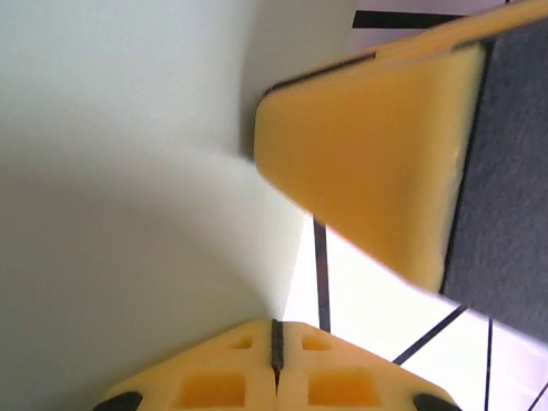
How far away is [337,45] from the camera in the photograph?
9.6 cm

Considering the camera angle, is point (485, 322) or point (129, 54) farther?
point (485, 322)

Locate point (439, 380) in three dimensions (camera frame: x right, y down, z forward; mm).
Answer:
(60, 63, 161)

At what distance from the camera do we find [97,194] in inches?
2.60

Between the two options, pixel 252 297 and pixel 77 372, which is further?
pixel 252 297

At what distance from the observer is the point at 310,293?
10.5 centimetres

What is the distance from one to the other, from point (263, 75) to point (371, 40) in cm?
3.6

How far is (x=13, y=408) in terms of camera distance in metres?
0.064

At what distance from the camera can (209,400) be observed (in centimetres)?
7.4

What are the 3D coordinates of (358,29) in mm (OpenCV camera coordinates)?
(20, -41, 100)

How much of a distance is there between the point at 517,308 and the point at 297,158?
0.039m

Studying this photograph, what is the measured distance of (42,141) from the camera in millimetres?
60

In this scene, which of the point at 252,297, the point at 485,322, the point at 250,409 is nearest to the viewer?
the point at 250,409

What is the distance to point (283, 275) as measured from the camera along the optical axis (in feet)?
0.318

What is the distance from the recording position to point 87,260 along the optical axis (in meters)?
0.067

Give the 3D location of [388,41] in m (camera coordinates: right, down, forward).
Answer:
(0.029, -0.041, 0.108)

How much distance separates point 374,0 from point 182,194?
0.067 meters

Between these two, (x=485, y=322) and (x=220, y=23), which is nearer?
(x=220, y=23)

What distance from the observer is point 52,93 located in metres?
0.060

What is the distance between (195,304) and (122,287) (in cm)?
1.5

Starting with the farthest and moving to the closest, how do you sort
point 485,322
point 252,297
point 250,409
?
point 485,322, point 252,297, point 250,409

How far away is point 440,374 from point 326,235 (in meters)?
0.092

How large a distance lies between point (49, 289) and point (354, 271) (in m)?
0.074
